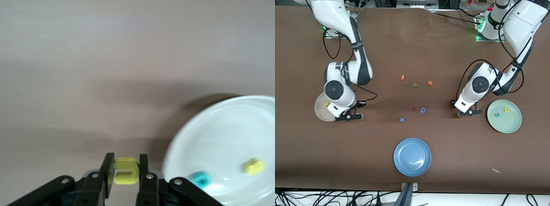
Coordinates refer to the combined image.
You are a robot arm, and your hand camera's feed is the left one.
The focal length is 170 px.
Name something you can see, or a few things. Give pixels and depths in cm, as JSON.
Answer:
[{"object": "beige plate", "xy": [223, 128], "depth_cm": 22.1}, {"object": "yellow letter", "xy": [253, 166], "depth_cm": 23.6}, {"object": "teal letter", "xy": [198, 178], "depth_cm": 23.3}]

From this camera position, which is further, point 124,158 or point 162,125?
point 162,125

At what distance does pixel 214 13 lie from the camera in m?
0.19

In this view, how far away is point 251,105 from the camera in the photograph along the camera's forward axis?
20.8 cm

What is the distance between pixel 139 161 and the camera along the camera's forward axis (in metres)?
0.14

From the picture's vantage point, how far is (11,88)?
0.20 m

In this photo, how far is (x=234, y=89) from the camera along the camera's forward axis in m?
0.21

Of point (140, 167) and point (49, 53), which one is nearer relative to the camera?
point (140, 167)

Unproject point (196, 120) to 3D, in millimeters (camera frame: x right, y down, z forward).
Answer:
(70, 21, 200)

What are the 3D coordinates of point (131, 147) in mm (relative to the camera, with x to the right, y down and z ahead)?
(-10, 60, 226)

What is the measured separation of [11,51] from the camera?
18.7 centimetres

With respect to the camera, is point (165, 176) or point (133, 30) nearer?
point (133, 30)

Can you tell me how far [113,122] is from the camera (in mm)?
215

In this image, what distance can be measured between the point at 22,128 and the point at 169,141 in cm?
19.2

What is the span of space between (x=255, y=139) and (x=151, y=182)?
0.20m

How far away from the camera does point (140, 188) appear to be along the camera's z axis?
0.10 meters

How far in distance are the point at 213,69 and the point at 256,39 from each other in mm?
63

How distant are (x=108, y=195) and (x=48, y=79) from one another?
0.15m
